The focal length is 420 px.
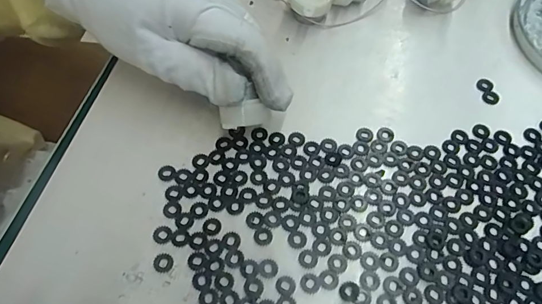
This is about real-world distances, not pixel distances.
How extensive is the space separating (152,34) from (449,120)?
0.192 m

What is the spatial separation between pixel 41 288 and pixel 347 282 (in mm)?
165

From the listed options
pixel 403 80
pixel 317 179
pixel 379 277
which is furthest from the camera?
pixel 403 80

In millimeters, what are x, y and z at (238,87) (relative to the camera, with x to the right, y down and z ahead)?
(-19, -37, 236)

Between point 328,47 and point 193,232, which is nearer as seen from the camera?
point 193,232

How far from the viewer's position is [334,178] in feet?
0.837

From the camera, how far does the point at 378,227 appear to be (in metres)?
0.239

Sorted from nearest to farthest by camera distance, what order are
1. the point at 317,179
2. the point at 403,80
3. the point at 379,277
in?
the point at 379,277 → the point at 317,179 → the point at 403,80

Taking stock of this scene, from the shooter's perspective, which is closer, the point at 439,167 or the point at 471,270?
the point at 471,270

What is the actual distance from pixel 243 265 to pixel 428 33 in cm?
22.3

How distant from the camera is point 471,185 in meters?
0.251

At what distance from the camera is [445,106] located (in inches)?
10.99

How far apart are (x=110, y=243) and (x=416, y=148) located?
192 mm

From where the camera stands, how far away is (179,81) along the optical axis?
24.6 centimetres

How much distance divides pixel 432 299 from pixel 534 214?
83mm

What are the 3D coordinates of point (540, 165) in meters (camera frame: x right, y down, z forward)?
(0.167, 0.008, 0.256)

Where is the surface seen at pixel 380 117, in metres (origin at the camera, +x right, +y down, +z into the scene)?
(0.073, -0.023, 0.277)

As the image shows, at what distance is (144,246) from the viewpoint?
0.772ft

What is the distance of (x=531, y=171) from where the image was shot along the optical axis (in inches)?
10.03

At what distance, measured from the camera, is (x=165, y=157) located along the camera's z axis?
0.860ft

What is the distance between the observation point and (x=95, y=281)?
22.8 centimetres

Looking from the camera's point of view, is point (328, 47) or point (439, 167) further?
point (328, 47)

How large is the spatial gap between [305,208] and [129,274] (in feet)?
0.341
